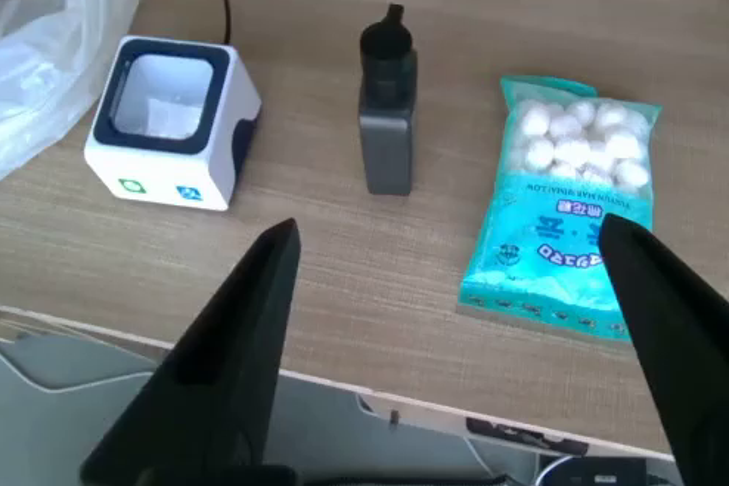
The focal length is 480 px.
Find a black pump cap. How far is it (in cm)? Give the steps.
Position in the image: (387, 45)
Edge pixels: (362, 56), (412, 52)
Apparent size = √((412 - 362)² + (56 - 52)²) = 50 px
Real size ≈ 2.9 cm
Depth = focal length · real size / apparent size = 480 · 2.9 / 50 = 27.8 cm
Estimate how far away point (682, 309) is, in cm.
9.6
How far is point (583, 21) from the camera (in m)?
0.477
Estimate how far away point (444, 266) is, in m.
0.381
